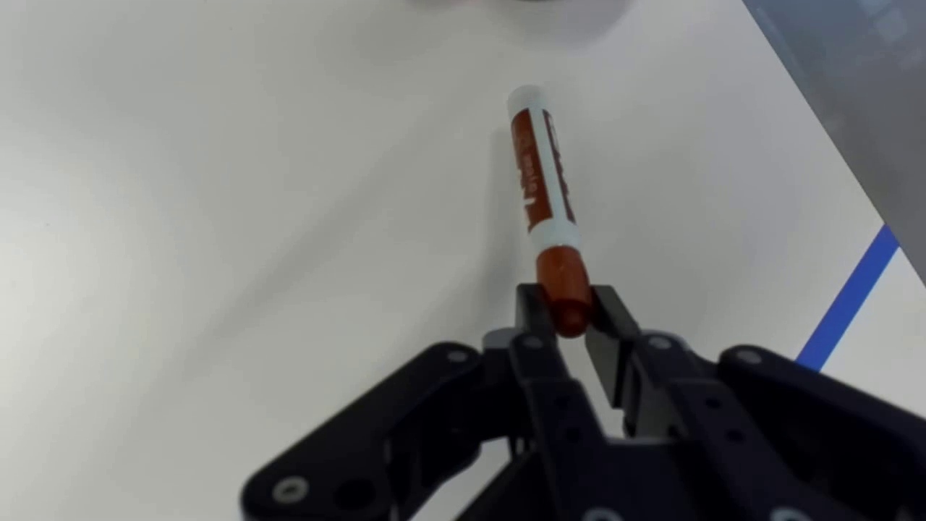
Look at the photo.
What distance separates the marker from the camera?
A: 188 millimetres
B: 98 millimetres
A: 188 millimetres
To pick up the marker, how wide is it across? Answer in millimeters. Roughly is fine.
16 millimetres
